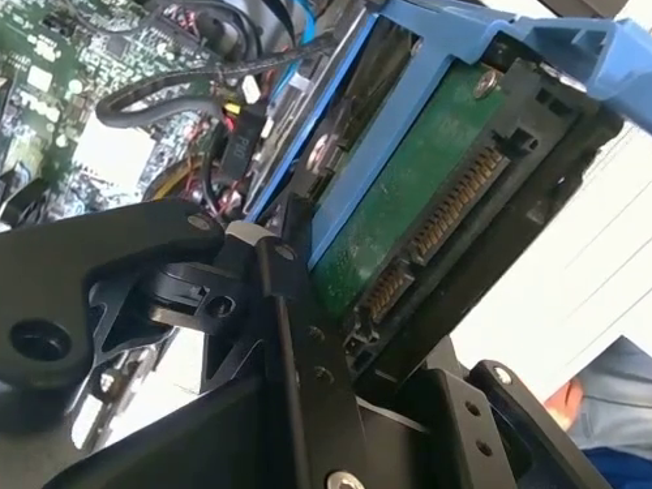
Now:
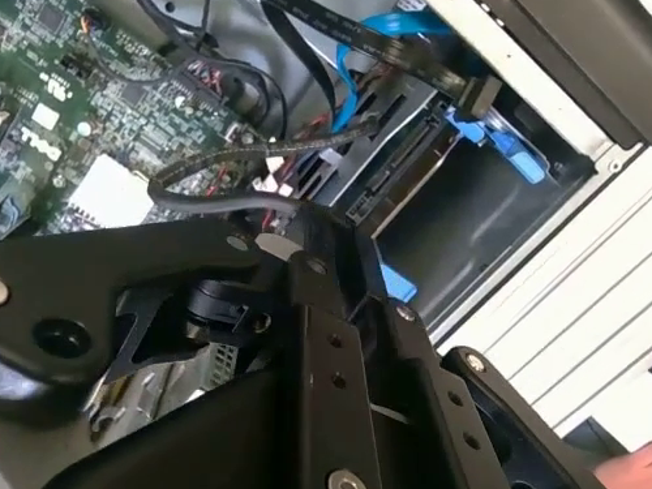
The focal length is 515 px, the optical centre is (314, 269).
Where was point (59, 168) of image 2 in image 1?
[60, 128]
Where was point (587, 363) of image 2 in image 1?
[609, 280]
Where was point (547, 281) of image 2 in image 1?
hidden
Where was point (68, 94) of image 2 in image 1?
[57, 54]
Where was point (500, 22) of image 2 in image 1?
out of view
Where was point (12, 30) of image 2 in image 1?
out of view
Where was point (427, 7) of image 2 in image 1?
out of view
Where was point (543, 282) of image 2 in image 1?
hidden
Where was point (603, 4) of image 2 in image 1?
out of view
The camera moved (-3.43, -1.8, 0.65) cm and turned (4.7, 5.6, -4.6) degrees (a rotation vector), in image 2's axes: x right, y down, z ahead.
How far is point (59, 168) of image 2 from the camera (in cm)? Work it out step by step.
Match in image 1: (60, 128)
Lens distortion: small
With the camera's turn undone = (60, 128) rotated by (-4.7, -5.6, 4.6) degrees = (12, 144)
Disparity in x = 12 − 59 = -47 px
Pixels from centre = 12 − 314 = -302 px
Depth = (focal length × move right − pixels from centre × move ahead) ÷ disparity = (515 × (-3.43) − (-302) × 0.65) ÷ (-47) = (-1766.45 − (-196.3)) ÷ (-47) = -1570.15 ÷ (-47) = 33.4 cm
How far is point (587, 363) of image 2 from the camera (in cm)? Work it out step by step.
Match in image 1: (609, 280)
Lens distortion: small
With the camera's turn undone = (609, 280) rotated by (-4.7, -5.6, 4.6) degrees = (544, 342)
Disparity in x = 544 − 587 = -43 px
Pixels from centre = 544 − 314 = 230 px
Depth = (focal length × move right − pixels from centre × move ahead) ÷ disparity = (515 × (-3.43) − 230 × 0.65) ÷ (-43) = (-1766.45 − 149.5) ÷ (-43) = -1915.95 ÷ (-43) = 44.6 cm
